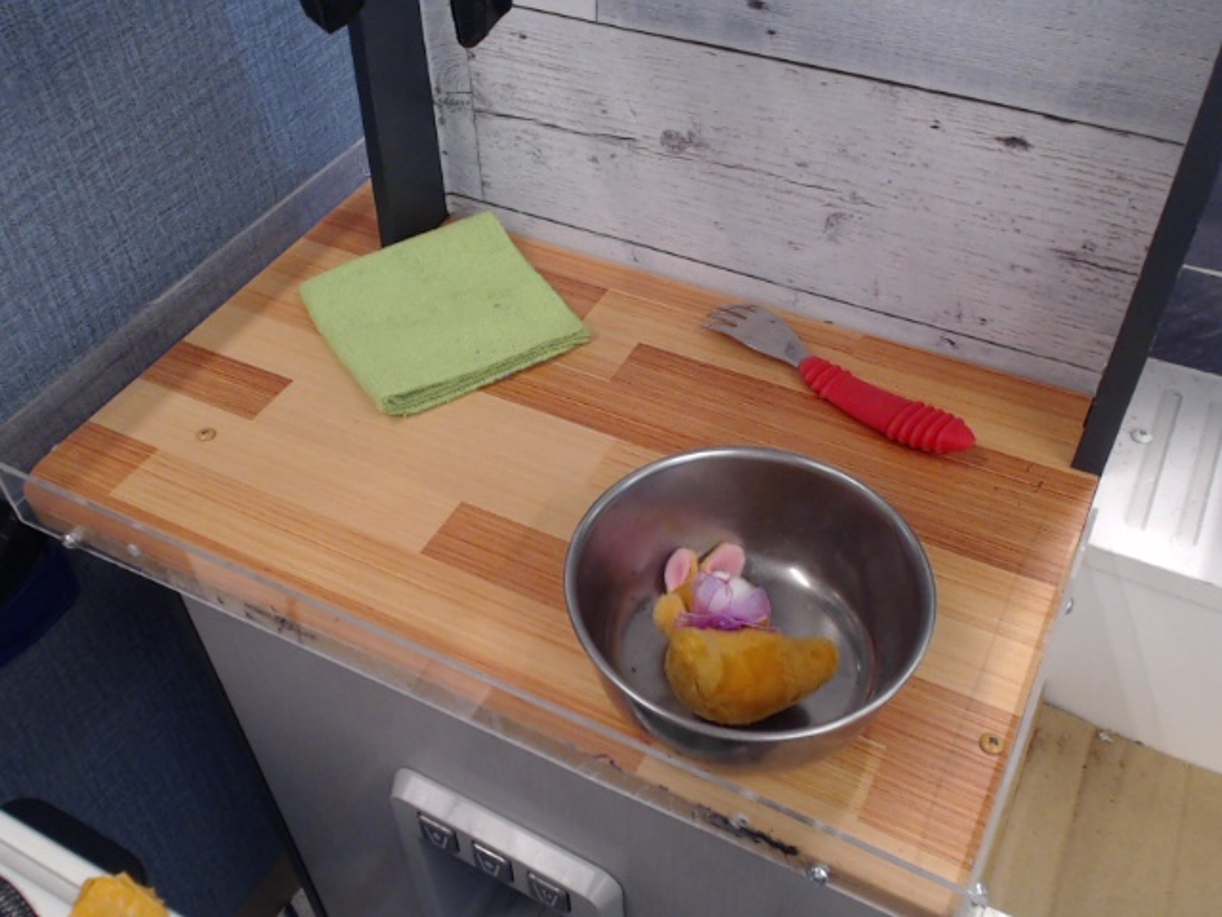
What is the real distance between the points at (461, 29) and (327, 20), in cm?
5.4
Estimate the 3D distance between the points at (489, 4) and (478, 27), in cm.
1.6
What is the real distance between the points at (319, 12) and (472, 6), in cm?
6.2
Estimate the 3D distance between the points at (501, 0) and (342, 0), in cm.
6.0
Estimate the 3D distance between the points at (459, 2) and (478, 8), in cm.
0.7
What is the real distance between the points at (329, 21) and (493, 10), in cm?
6.0
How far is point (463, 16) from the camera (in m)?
0.386
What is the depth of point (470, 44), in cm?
39.5
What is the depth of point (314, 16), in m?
0.408
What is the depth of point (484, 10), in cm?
38.4
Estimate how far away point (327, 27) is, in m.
0.410
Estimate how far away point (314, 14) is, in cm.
40.7
